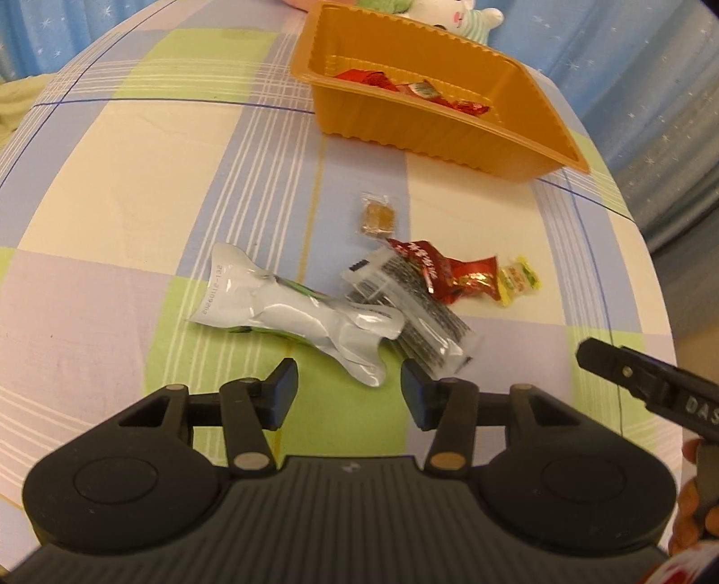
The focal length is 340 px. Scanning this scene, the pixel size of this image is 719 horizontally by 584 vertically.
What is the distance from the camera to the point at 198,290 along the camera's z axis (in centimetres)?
18.5

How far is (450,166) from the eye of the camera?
28.6cm

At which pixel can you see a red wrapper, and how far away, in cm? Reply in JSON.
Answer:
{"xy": [445, 273], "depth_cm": 20.8}

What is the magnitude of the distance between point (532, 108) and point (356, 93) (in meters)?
0.236

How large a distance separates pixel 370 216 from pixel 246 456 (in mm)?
185

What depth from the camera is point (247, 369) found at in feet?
0.567

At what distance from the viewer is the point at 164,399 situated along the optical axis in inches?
3.29

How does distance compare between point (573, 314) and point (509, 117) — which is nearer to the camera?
point (573, 314)

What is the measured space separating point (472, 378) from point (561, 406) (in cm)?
13.0

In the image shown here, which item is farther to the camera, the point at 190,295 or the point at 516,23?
the point at 516,23

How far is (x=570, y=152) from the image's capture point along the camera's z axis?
25.6 cm

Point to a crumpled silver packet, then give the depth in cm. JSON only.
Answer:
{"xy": [287, 315], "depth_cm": 16.7}

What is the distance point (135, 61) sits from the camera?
0.262 metres

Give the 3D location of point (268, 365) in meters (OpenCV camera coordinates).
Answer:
(-0.045, 0.044, 0.177)

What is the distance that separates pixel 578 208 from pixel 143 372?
0.440 m

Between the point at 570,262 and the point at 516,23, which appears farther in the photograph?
the point at 516,23

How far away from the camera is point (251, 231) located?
0.688 ft

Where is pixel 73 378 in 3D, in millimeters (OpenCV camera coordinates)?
(-162, 54, 140)

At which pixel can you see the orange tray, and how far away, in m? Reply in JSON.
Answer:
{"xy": [450, 135], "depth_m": 0.242}

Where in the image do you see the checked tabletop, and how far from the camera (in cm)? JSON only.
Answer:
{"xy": [113, 180], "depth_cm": 19.9}

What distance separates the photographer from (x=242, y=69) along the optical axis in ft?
0.932
